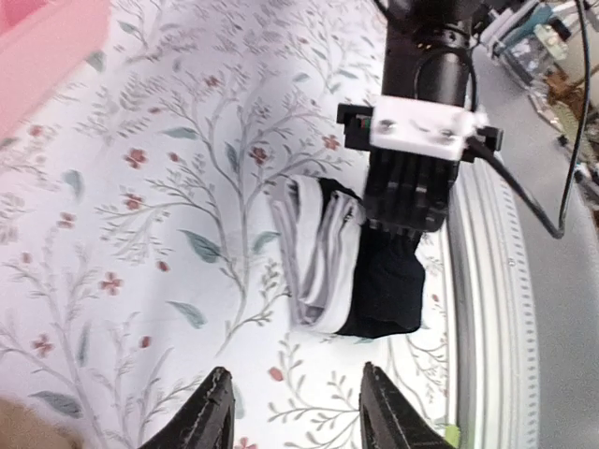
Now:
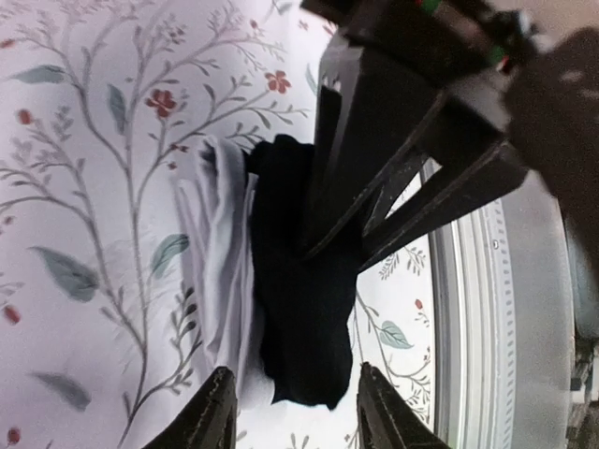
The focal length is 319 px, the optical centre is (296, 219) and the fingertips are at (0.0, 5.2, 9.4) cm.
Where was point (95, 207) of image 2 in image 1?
[221, 211]
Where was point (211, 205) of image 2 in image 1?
[295, 216]
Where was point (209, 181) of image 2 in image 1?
[292, 202]
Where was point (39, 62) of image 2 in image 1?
[179, 124]
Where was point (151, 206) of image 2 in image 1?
[253, 214]
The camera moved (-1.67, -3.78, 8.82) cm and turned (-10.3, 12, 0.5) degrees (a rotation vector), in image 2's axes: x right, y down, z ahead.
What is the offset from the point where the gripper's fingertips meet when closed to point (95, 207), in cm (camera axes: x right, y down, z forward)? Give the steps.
Same point in image 1: (221, 211)
Lens distortion: noticeable, but triangulation still works here
Without the rotation = (221, 211) rotated by (10.3, -12, -0.5) degrees = (143, 151)
Shift in y = 151 − 207 = -56 px
Pixels from centre = 151 − 219 = -68 px
Depth = (focal length × move down − pixels from centre × move ahead) / shift = (319 × (-3.78) − (-68) × 8.82) / (-56) = (-1205.82 − (-599.76)) / (-56) = -606.06 / (-56) = 10.8 cm
Right of the camera ≈ -7.8 cm
Down from the camera ≈ -0.5 cm
From the fingertips = (right, down, depth) − fingertips = (-7.8, -0.5, 10.8) − (0.0, 5.2, 9.4) = (-7.8, -5.7, 1.4) cm
Between the fingers? no
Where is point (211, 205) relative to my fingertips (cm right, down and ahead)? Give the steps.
Same point in image 1: (295, 216)
Lens distortion: small
Without the rotation = (295, 216) rotated by (10.3, -12, -0.5) degrees = (226, 157)
Shift in y = 157 − 205 = -48 px
Pixels from centre = 157 − 219 = -62 px
Depth = (focal length × move down − pixels from centre × move ahead) / shift = (319 × (-3.78) − (-62) × 8.82) / (-48) = (-1205.82 − (-546.84)) / (-48) = -658.98 / (-48) = 13.7 cm
Right of the camera = (x − centre x) × depth / focal length = (211 − 296) × 13.7 / 319 = -3.7 cm
Down from the camera = (y − centre y) × depth / focal length = (205 − 219) × 13.7 / 319 = -0.6 cm
From the fingertips = (right, down, depth) − fingertips = (-3.7, -0.6, 13.7) − (0.0, 5.2, 9.4) = (-3.7, -5.8, 4.3) cm
Between the fingers? no
